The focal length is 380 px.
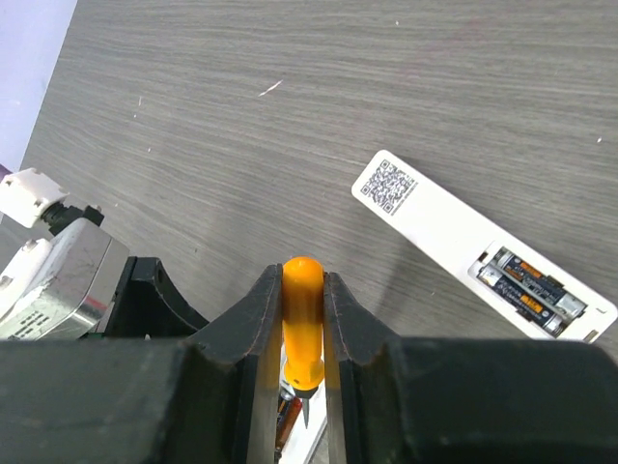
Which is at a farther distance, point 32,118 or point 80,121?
point 32,118

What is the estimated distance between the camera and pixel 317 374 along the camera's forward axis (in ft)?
0.557

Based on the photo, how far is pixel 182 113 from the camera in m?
0.376

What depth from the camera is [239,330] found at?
3.32 inches

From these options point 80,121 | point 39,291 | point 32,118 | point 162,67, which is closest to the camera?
point 39,291

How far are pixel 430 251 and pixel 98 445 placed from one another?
202 mm

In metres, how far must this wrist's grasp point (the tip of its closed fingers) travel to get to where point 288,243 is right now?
0.139

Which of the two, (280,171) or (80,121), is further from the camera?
(80,121)

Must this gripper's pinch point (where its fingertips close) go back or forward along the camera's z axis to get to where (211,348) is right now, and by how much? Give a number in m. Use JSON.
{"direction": "back", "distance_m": 0.077}

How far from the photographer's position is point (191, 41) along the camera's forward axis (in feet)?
1.266

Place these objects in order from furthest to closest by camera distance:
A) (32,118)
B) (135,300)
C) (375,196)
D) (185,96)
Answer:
(32,118)
(185,96)
(375,196)
(135,300)

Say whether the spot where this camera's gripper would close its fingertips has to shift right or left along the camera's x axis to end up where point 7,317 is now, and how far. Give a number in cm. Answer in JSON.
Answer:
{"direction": "left", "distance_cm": 10.7}

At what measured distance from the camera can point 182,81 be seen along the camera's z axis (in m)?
0.383

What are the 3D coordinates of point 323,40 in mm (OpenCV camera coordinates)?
(10, -152, 300)

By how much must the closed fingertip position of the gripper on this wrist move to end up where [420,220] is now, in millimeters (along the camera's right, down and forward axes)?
(66, -24, 68)

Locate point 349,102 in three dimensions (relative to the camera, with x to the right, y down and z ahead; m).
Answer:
(0.029, -0.095, 0.279)

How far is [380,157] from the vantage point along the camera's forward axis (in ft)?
0.776

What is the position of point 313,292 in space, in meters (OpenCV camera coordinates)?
(0.001, 0.021, 0.132)

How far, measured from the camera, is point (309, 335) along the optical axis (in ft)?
0.484

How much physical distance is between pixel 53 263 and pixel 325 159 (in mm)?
192

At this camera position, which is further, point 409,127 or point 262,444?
point 409,127

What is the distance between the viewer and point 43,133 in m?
0.527

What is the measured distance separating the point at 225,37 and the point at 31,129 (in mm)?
392

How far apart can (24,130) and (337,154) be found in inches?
21.54

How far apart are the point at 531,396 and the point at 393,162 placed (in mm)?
211

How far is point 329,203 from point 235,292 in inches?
4.24

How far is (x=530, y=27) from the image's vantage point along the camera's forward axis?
22.2 centimetres
